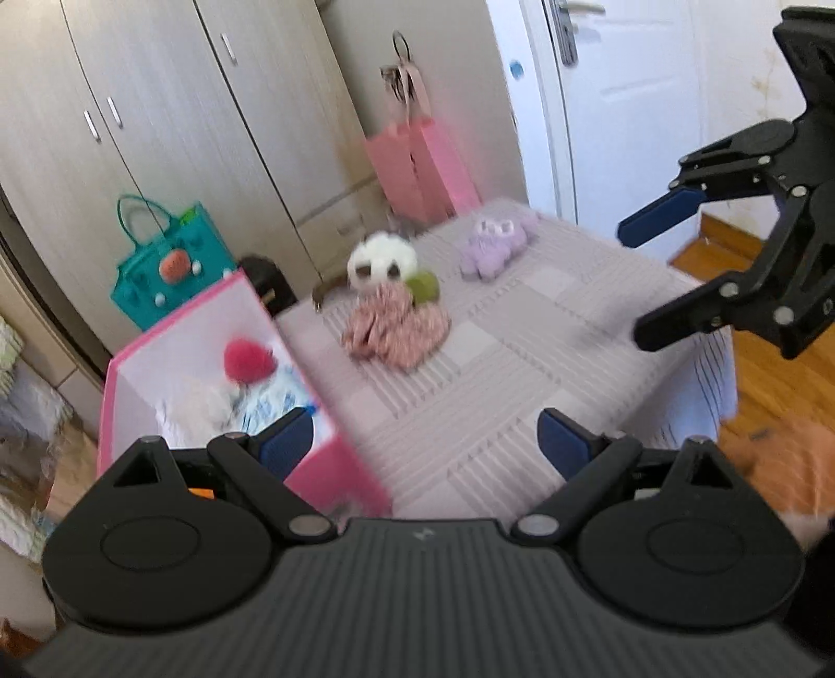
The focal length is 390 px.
Which side border of the image, right or left, has less space between it and the pink box @ x=183, y=344?
(a) right (b) left
Answer: (b)
If one sentence says the pink box @ x=183, y=344 is not left of centre and another says the pink box @ x=183, y=344 is not right of centre, which sentence is wrong, the first or the second?
(a) the first (b) the second
Answer: (a)
